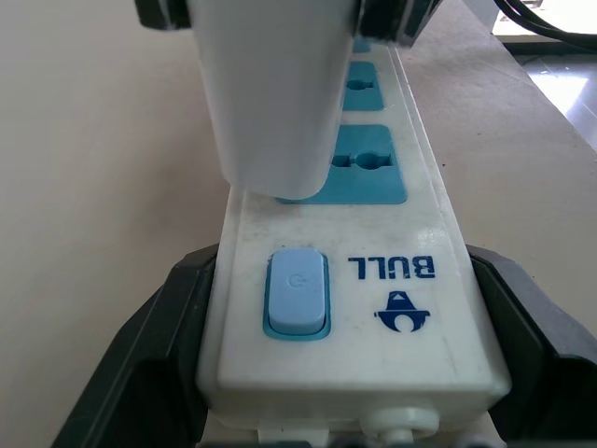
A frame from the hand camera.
- Kindly provide the distance between the light-blue rocker switch seen at 296,294 and the point at 391,352. A rough figure will do.
- About 21 millimetres.
- Is the point at 451,166 more in the foreground than the point at 395,386? (yes/no)
- no
- Checking: how far is the light-blue rocker switch seen at 296,294 from my camera right now? A rough figure will do.
- 71 millimetres, roughly.
- For this image, determine the depth of the point at 409,409. A rough figure will do.
- Looks like 68 millimetres.
- How distant is the point at 409,409 from the point at 392,101? A rough figure will do.
- Best guess: 90 millimetres.
- I'm wondering how far the point at 440,353 is from the point at 451,166. A rough figure will do.
- Somewhere around 99 millimetres.
